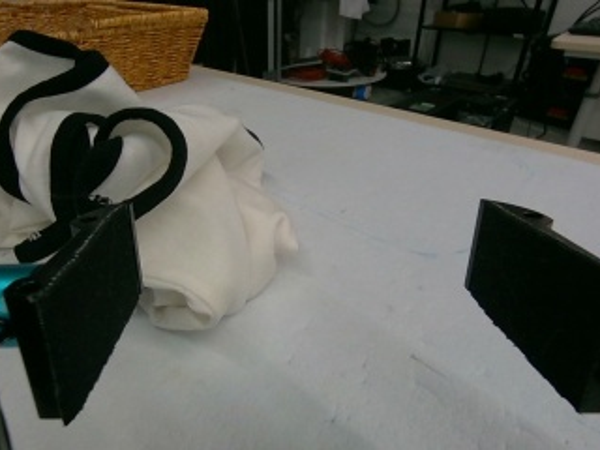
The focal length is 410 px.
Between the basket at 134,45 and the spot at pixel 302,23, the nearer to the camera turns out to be the basket at 134,45.
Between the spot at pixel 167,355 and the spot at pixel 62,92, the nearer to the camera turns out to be the spot at pixel 167,355.
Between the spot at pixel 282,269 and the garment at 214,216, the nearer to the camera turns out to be the garment at 214,216.
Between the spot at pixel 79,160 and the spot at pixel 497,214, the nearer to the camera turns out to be the spot at pixel 497,214.
